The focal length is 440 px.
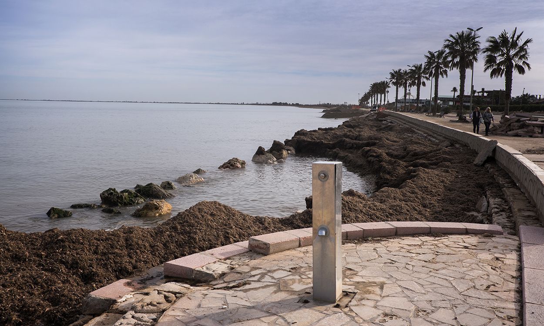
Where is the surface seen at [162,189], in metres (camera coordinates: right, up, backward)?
(-4.08, -0.99, -16.34)

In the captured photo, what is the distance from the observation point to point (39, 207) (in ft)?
48.9

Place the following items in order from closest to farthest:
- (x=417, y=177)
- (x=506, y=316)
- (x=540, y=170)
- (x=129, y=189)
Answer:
(x=506, y=316), (x=540, y=170), (x=417, y=177), (x=129, y=189)

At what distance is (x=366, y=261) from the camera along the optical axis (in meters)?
5.45

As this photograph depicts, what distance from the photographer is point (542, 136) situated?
800 inches

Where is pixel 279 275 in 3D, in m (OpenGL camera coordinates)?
(0.09, -1.28, -5.00)

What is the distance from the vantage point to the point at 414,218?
338 inches

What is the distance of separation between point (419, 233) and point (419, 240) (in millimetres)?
353

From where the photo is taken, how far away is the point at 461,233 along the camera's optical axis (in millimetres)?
6594

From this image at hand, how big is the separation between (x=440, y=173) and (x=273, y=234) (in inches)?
324

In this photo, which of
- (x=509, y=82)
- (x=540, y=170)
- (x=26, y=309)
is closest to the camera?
(x=26, y=309)

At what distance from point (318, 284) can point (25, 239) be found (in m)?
4.51

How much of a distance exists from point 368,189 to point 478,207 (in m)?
7.63

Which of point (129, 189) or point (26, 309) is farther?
point (129, 189)

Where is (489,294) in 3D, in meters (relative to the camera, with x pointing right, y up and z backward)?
(2.15, -1.30, -4.35)

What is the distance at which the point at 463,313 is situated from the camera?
3.95 metres

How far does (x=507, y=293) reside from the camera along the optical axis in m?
4.38

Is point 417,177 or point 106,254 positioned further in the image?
point 417,177

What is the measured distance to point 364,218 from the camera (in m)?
8.09

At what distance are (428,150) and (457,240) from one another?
1301 centimetres

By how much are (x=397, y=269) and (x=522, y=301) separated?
1.33 metres

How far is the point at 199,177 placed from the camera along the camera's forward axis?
20.5 m

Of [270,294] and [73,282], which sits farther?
[73,282]
